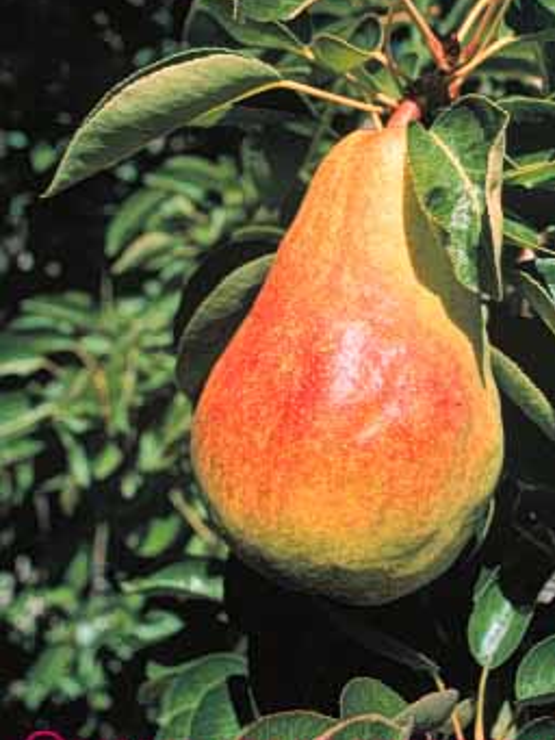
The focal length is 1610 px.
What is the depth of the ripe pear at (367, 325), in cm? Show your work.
Endpoints: (411, 107), (205, 497)
True size ≈ 9.5 cm
Size in pixels = √((411 − 205)² + (497 − 107)²) = 441 px
Distance = focal length × true size / size in pixels = 1610 × 9.5 / 441 = 34.7 cm
